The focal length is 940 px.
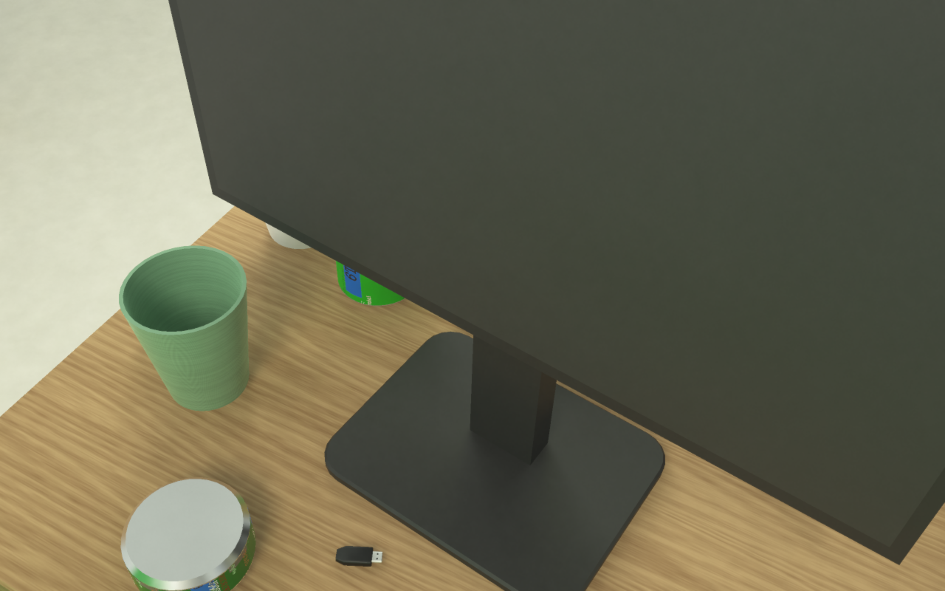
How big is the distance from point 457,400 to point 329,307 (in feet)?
0.509

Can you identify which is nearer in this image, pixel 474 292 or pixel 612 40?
pixel 612 40

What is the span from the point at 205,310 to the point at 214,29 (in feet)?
0.812

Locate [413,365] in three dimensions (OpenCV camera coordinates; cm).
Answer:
(-4.8, 5.7, 76.6)

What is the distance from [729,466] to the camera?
0.552 metres

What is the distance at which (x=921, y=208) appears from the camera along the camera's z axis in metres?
0.383

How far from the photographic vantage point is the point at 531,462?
0.700 m

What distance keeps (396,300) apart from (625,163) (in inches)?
15.43

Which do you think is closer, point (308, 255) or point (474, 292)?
point (474, 292)

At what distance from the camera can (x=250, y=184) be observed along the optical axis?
2.220 feet

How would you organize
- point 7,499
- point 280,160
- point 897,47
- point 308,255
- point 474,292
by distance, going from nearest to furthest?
point 897,47
point 474,292
point 280,160
point 7,499
point 308,255

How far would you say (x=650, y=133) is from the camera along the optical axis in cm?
44.0

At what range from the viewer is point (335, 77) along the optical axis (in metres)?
0.550

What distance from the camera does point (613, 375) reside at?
1.851 feet

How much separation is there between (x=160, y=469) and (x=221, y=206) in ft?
5.244

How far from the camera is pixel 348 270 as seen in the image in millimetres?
797

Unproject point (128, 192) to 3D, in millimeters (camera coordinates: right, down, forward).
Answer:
(-823, -246, 2250)
